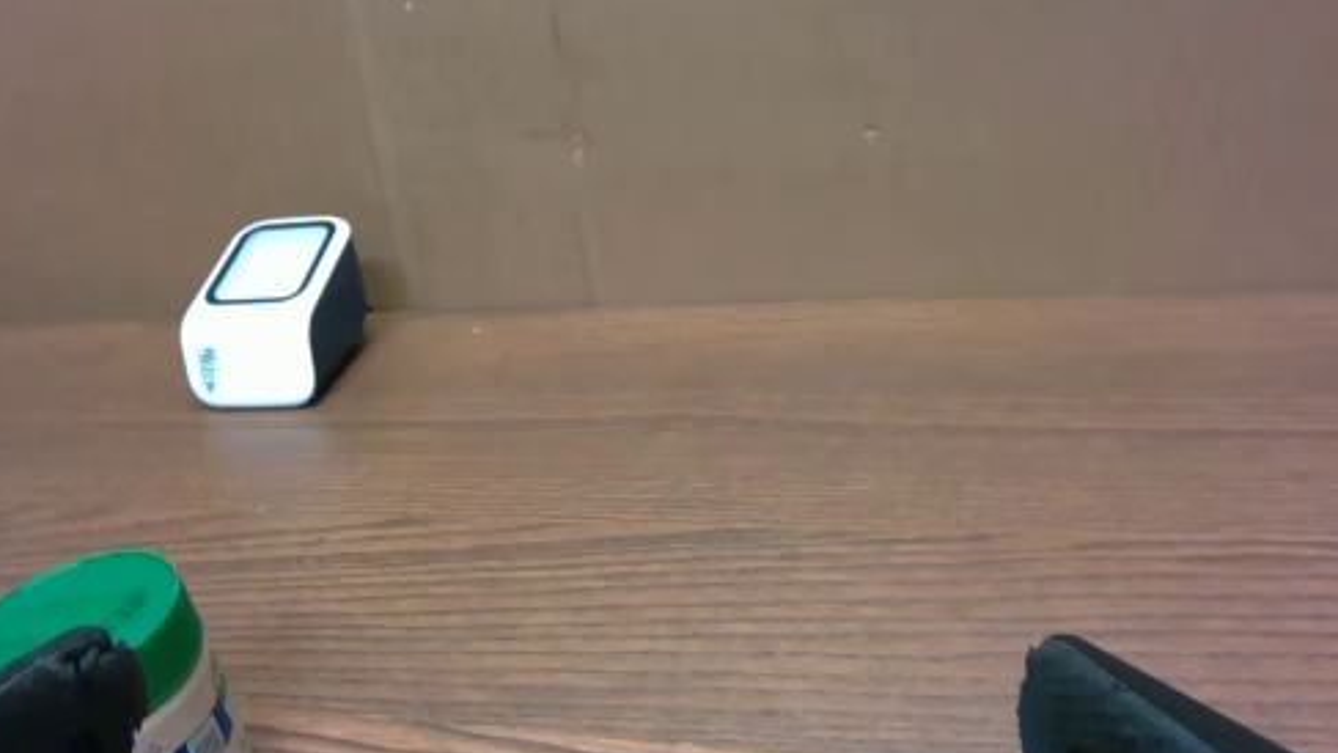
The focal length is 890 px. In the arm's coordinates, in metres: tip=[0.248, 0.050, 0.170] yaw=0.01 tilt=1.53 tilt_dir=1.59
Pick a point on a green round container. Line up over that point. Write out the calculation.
Green round container: pixel (119, 589)
Where the gripper would land: below the picture
Gap right in the picture ≈ -0.164 m
Gap up in the picture ≈ 0.144 m
Picture right, in the arm's axes = (cos(yaw), sin(yaw)) = (cos(0.01), sin(0.01)) = (1.000, 0.010)
Picture up, in the arm's axes = (-sin(yaw), cos(yaw)) = (-0.010, 1.000)
Move = gap right · picture right + gap up · picture up = -0.164 · (1.000, 0.010) + 0.144 · (-0.010, 1.000) = (-0.165, 0.142) m
Target = tip + move = (0.248, 0.050) + (-0.165, 0.142) = (0.083, 0.192) m
Length of the move = √((-0.165)² + 0.142²) = 0.218 m
Lined up already (within 0.02 m)? 0.218 ≥ 0.02, so no
